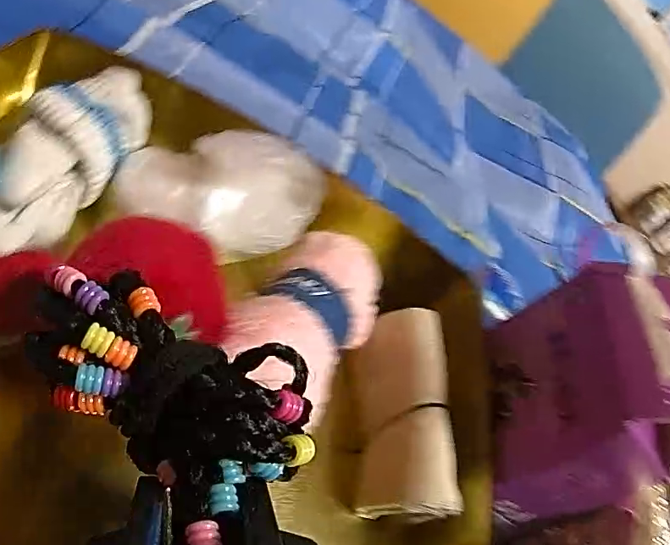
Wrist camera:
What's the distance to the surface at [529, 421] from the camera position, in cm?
21.8cm.
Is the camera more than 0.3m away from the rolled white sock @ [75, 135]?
No.
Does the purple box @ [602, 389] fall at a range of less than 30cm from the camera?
Yes.
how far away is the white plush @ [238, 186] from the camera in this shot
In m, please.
0.206m.
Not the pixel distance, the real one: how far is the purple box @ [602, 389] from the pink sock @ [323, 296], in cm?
12.7cm.
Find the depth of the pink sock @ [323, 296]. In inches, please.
8.5in.
